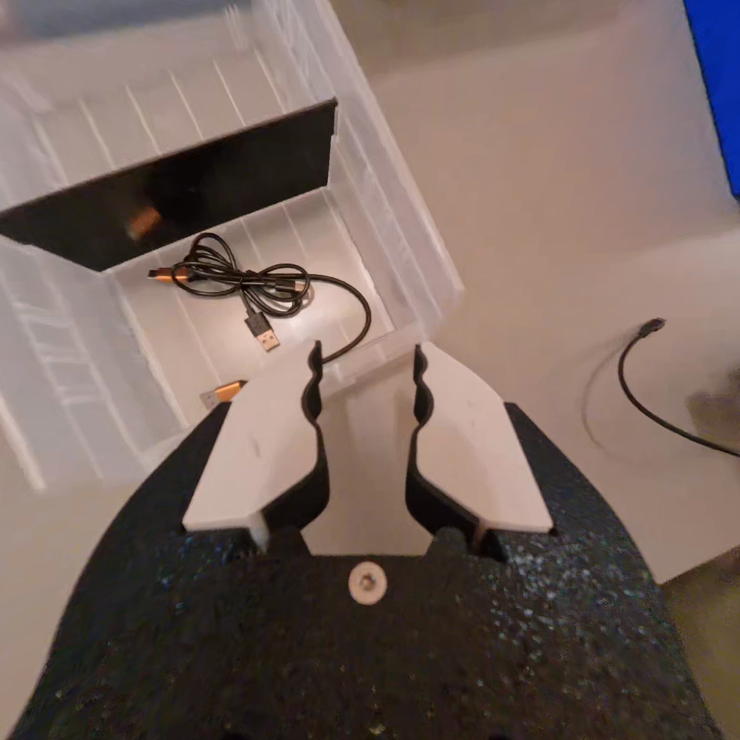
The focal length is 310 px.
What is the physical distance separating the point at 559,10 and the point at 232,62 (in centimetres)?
30.2

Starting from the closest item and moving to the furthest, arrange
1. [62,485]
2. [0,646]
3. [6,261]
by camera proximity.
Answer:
[62,485] < [6,261] < [0,646]

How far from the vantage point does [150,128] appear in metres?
0.240

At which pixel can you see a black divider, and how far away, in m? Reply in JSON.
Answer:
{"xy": [200, 192], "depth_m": 0.201}

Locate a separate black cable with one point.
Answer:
(624,385)

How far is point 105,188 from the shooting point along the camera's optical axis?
16.9cm

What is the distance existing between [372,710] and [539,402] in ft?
0.909

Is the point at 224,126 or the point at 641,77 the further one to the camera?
the point at 641,77

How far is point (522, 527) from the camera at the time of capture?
61mm

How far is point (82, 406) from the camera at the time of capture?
0.543 feet

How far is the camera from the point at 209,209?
22.0 cm

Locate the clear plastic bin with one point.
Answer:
[384, 208]

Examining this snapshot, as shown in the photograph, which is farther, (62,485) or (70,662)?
(62,485)

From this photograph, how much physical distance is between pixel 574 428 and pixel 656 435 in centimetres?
8.2

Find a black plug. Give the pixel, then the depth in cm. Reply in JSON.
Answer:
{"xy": [262, 332], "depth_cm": 23.7}

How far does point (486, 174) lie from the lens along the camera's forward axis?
0.899 feet

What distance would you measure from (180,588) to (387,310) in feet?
0.746

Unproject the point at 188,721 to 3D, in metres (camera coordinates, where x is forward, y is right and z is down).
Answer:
(0.037, -0.021, 0.042)

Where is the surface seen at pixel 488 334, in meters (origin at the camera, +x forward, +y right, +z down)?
(0.268, 0.102, -0.031)

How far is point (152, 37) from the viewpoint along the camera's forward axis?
243 mm

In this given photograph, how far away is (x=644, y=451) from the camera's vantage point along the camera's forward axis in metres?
0.282
